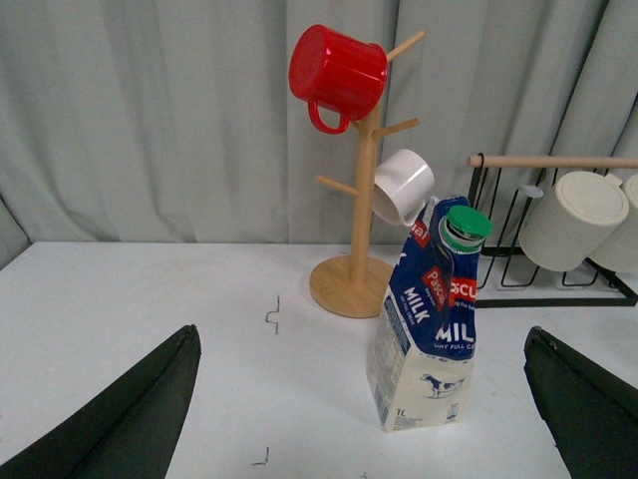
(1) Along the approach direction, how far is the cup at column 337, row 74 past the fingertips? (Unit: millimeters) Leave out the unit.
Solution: 298
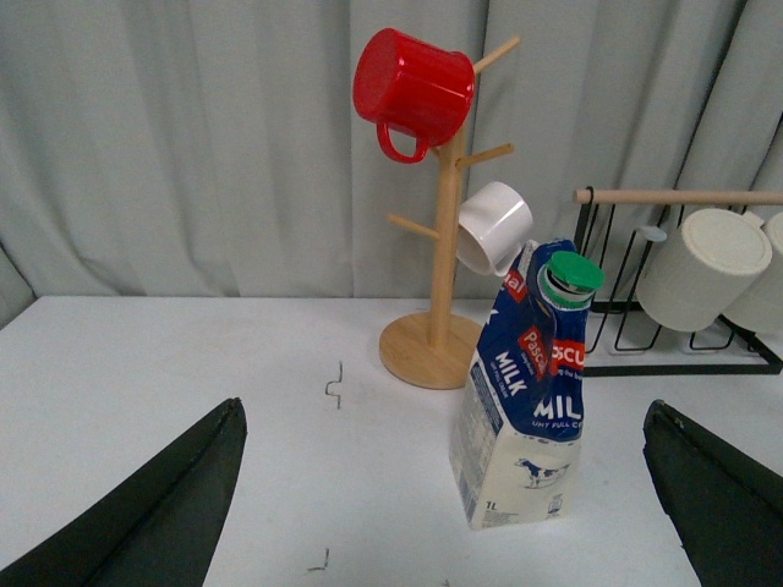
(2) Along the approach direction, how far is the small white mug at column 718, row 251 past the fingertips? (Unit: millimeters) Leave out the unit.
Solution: 305
